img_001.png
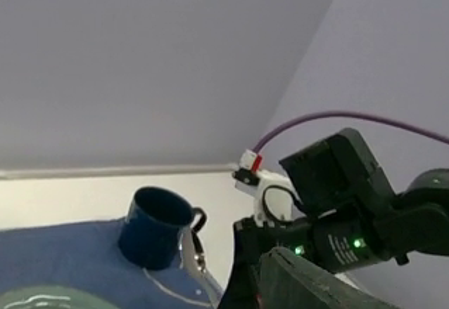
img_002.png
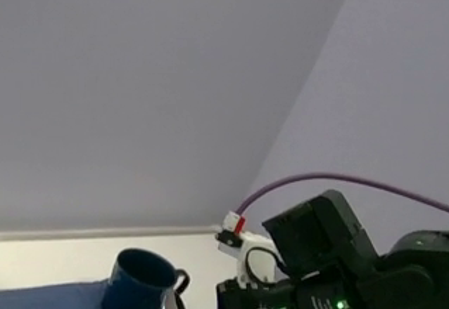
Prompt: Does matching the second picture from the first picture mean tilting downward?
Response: no

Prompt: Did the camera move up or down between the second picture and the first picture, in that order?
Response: down

